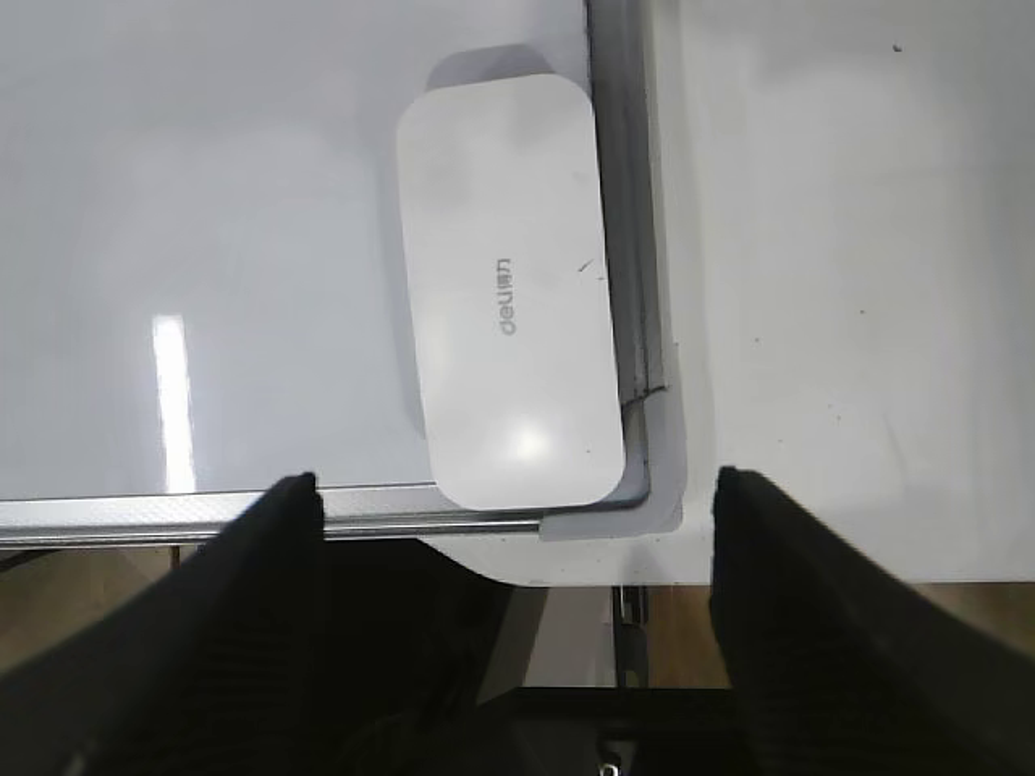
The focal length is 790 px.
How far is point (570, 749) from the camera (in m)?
0.290
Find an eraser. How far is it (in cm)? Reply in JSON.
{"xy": [513, 291], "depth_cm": 23.5}
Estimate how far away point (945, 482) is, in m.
0.264
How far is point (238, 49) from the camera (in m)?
0.279
